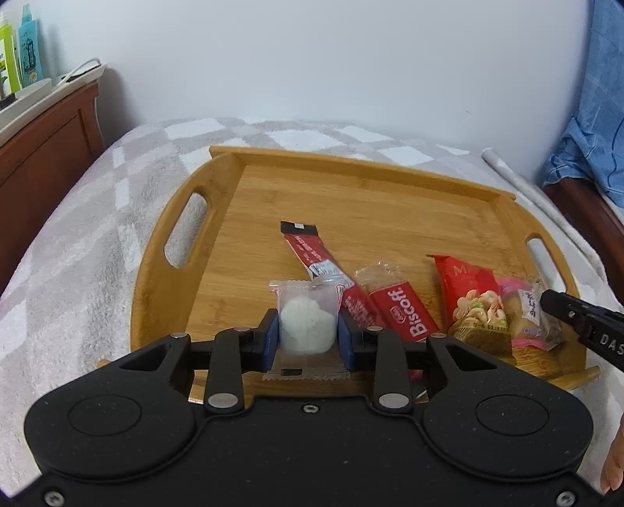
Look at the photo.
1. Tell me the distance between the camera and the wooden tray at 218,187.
25.2 centimeters
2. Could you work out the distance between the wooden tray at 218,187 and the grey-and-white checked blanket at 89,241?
14.5 centimeters
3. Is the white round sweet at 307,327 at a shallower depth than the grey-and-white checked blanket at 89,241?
yes
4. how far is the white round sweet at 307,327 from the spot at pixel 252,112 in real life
46.0 centimeters
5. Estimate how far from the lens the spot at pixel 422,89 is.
44.0 centimeters
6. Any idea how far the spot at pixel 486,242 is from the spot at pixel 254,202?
23.6 centimeters
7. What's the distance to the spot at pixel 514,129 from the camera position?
47.0 centimeters
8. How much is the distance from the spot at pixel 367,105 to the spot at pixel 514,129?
33.2 centimeters
